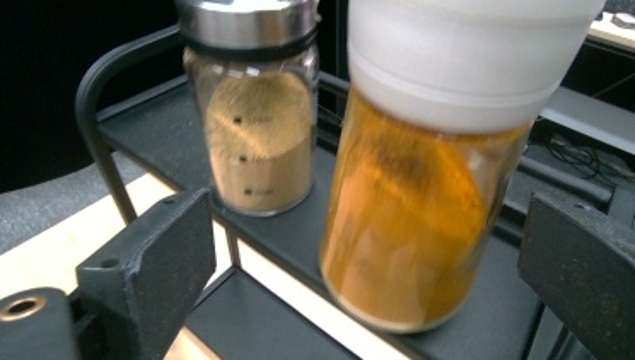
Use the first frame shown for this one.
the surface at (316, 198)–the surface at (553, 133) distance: 2334 millimeters.
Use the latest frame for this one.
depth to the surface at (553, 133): 2118 millimeters.
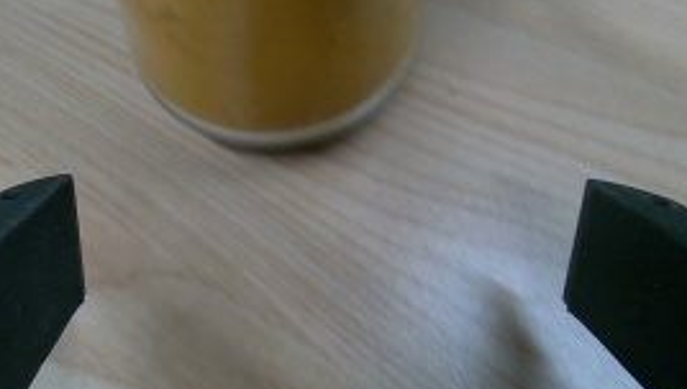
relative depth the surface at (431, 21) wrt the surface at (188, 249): 30 millimeters.
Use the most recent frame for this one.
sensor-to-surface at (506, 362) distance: 108 millimeters.
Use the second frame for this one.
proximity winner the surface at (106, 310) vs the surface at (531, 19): The surface at (106, 310).
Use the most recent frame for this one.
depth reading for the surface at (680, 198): 125 millimeters.
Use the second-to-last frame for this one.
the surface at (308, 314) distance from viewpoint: 463 millimeters.
